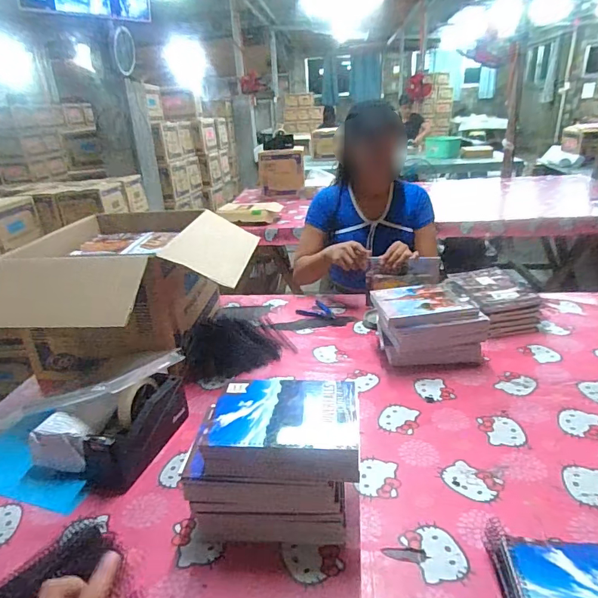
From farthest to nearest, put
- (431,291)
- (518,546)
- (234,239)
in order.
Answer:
(234,239) → (431,291) → (518,546)

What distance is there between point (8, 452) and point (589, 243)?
281.6 centimetres

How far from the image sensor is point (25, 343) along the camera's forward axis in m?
1.030

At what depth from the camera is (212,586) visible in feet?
1.834

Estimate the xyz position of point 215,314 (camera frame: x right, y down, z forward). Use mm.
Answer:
(-242, 46, 1262)

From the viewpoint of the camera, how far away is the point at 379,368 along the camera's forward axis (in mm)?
997

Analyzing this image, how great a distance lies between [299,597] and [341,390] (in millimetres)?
263

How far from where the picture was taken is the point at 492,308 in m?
1.102

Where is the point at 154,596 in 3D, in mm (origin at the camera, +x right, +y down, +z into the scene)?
(-181, 372, 547)

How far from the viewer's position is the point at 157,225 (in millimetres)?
1426

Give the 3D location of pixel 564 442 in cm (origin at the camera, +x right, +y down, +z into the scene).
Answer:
(45.9, 24.8, 75.7)

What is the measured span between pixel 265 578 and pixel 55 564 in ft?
0.898

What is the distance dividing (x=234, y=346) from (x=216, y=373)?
0.343 ft

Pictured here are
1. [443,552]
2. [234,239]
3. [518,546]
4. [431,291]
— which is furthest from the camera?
[234,239]

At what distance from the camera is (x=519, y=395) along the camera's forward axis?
0.882 metres

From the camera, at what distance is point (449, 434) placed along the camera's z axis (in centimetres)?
78.9

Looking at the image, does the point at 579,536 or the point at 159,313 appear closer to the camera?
the point at 579,536

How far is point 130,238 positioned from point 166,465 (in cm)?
76.5

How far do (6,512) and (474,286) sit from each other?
111.6 centimetres

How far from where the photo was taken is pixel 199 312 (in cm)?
118.4

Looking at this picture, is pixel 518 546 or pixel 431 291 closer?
pixel 518 546

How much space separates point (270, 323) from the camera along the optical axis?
1242 mm

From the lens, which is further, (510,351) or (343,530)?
(510,351)
